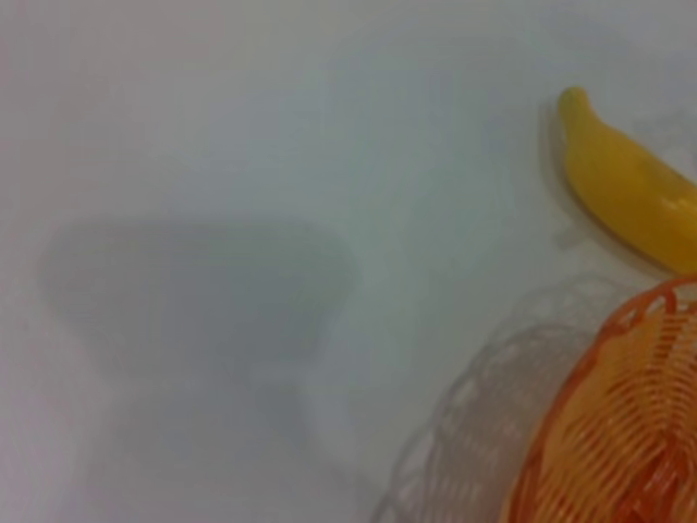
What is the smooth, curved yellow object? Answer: The smooth, curved yellow object is a banana.
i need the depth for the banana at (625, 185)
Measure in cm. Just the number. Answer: 30.9
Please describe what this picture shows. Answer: The picture shows a yellow banana and part of an orange woven basket on a pale surface, across which shadows are cast.
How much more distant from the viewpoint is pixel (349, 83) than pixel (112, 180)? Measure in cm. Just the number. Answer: 6.8
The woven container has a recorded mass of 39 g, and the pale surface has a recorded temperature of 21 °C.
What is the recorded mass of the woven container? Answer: The recorded mass of the woven container is 39 g.
